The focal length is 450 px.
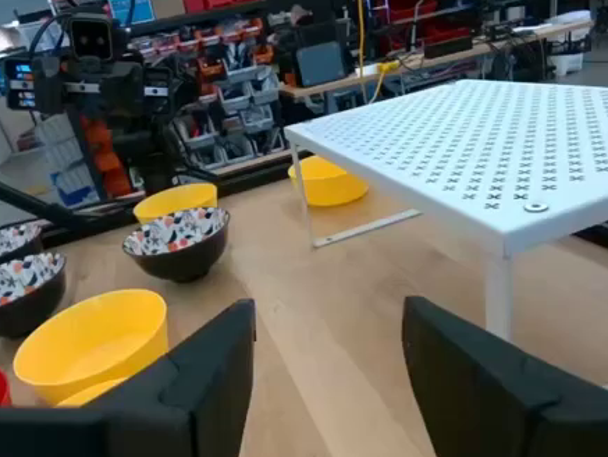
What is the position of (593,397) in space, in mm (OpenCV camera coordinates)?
(39, 23, 61)

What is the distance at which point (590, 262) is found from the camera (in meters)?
0.393

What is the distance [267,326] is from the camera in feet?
1.266

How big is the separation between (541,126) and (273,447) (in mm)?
268

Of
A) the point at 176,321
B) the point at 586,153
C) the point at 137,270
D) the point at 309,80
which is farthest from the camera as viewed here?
the point at 309,80

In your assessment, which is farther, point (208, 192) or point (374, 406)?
point (208, 192)

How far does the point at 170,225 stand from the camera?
542 mm

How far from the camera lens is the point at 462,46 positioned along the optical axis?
269.3 centimetres

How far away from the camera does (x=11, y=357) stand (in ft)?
1.339

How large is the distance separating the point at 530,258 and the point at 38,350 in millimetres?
429

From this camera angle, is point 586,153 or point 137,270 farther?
point 137,270

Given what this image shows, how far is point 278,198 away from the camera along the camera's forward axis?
68.6cm

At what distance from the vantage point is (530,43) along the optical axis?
2.833 meters

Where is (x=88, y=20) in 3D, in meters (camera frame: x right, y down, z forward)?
(-0.246, -0.237, 0.503)

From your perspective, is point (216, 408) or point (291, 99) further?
point (291, 99)

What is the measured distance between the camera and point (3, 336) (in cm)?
43.4

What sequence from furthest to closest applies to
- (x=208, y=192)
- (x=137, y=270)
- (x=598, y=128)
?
(x=208, y=192), (x=137, y=270), (x=598, y=128)

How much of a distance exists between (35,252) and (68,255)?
56 millimetres

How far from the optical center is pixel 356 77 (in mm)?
2467

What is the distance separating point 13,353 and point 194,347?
0.440 meters

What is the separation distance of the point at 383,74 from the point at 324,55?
34.1cm

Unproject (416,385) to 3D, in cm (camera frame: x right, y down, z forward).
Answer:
(2.4, 3.3, 9.6)

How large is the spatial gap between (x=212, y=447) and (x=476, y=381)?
0.043 m
